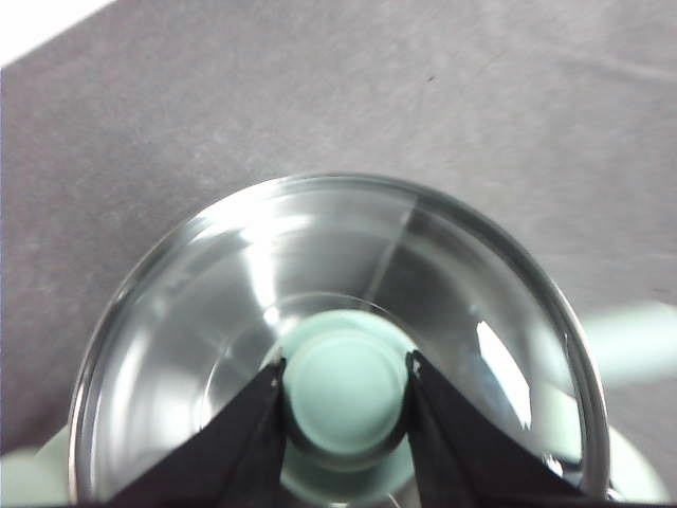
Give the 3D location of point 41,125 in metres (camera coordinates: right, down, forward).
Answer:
(-0.245, -0.104, 0.388)

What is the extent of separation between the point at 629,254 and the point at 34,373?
0.417 m

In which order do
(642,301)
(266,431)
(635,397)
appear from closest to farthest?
(266,431) < (635,397) < (642,301)

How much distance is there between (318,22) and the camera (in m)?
0.457

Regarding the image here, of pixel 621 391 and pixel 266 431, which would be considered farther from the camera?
pixel 621 391

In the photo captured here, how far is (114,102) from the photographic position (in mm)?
402

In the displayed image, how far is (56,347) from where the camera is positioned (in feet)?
1.016

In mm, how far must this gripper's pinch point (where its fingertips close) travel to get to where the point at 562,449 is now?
83

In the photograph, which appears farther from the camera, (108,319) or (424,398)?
(108,319)

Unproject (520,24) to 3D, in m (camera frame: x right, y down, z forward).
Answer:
(0.169, -0.223, 0.469)

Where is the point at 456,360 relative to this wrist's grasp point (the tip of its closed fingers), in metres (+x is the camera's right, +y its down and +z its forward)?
(0.044, 0.013, 0.072)

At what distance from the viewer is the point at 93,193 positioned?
36.2 cm

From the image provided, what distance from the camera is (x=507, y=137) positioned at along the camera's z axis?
0.406 meters

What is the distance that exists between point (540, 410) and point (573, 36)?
425 mm

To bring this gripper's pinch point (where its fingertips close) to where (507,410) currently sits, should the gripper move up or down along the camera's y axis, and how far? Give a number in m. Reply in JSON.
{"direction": "down", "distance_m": 0.027}

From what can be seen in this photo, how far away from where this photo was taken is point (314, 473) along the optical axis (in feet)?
0.362

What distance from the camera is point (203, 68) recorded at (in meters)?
0.424

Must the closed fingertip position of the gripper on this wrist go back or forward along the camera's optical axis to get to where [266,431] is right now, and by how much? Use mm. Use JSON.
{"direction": "back", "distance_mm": 29}

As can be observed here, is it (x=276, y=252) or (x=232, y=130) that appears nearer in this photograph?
(x=276, y=252)

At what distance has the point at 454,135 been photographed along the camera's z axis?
404 millimetres

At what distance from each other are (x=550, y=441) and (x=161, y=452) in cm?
13.6

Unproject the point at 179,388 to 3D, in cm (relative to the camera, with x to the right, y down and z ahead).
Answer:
(-6.5, 5.2, 18.7)

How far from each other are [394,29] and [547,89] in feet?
0.500

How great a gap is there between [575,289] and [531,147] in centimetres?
12.7

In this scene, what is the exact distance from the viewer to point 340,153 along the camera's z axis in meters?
0.390

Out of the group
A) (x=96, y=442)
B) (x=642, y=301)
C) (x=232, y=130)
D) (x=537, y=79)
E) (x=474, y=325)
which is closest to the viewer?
(x=96, y=442)

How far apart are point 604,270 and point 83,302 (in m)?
0.367
